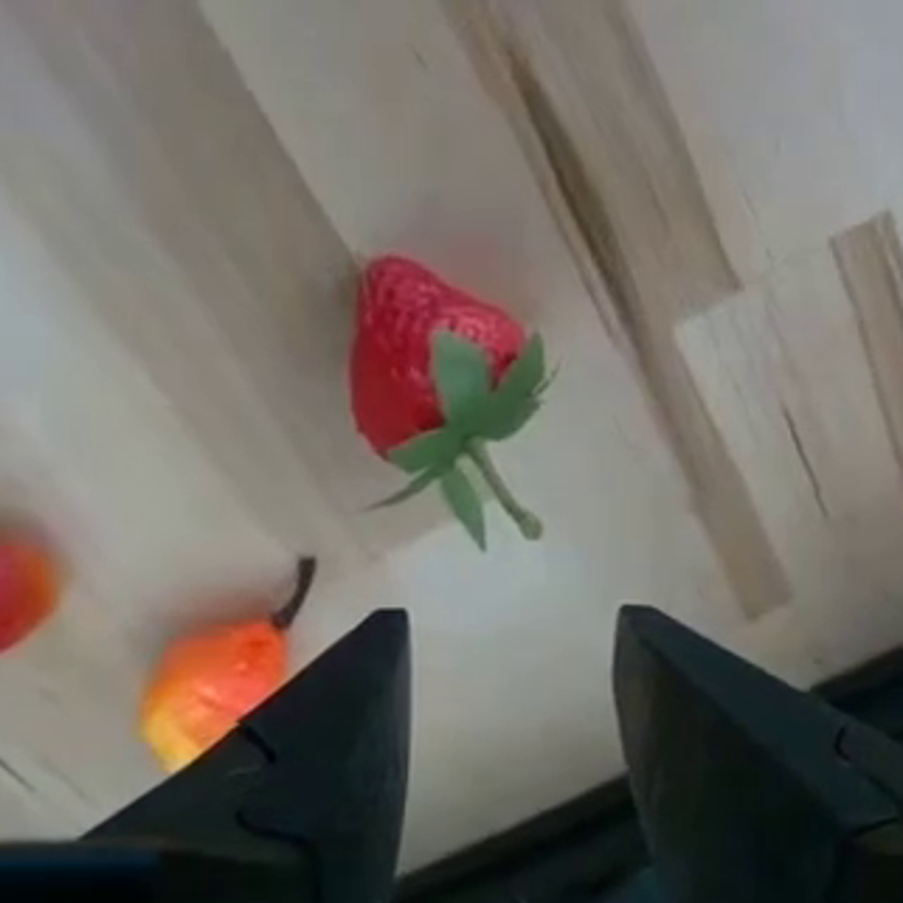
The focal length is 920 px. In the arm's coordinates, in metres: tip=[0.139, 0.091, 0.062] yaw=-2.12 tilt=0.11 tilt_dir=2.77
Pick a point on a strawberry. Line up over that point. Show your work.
Strawberry: pixel (437, 361)
Where the gripper would land: (491, 423)
Offset right in the image ~ -0.010 m
Offset up in the image ~ 0.023 m
Image right, in the arm's axes = (cos(yaw), sin(yaw)) = (cos(-2.12), sin(-2.12)) = (-0.522, -0.853)
Image up, in the arm's axes = (-sin(yaw), cos(yaw)) = (0.853, -0.522)
Move = offset right * image right + offset up * image up = -0.010 * (-0.522, -0.853) + 0.023 * (0.853, -0.522) = (0.025, -0.003) m
New position = tip + move = (0.139, 0.091) + (0.025, -0.003) = (0.164, 0.088) m
Length of the move = sqrt(0.025**2 + (-0.003)**2) = 0.025 m
Already lined up (within 0.02 m)? 0.025 >= 0.02, so no
